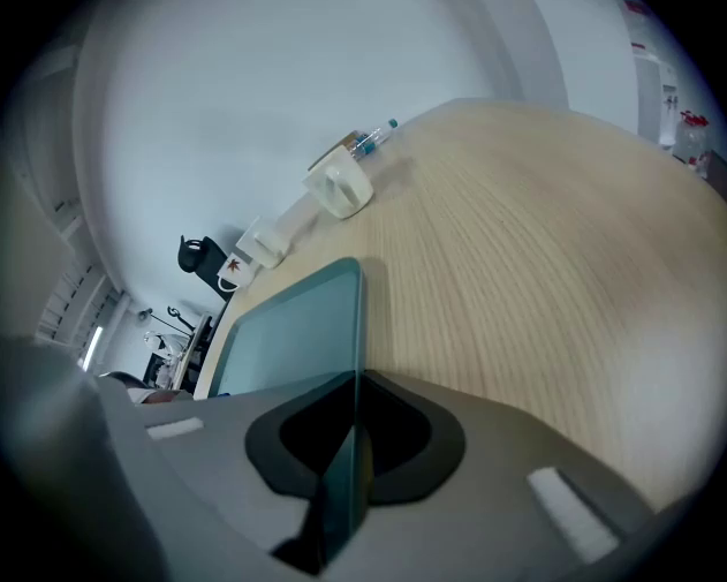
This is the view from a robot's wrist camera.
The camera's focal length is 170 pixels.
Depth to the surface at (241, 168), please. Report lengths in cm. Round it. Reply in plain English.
The surface at (241, 168) has a depth from the camera of 62 cm.
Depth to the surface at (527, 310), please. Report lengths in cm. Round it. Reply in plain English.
The surface at (527, 310) has a depth from the camera of 7 cm.
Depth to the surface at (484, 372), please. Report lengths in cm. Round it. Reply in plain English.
The surface at (484, 372) has a depth from the camera of 7 cm.
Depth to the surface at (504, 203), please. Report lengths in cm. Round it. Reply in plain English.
The surface at (504, 203) has a depth from the camera of 11 cm.
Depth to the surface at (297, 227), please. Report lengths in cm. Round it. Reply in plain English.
The surface at (297, 227) has a depth from the camera of 44 cm.
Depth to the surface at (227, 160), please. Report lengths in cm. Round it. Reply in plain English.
The surface at (227, 160) has a depth from the camera of 58 cm.
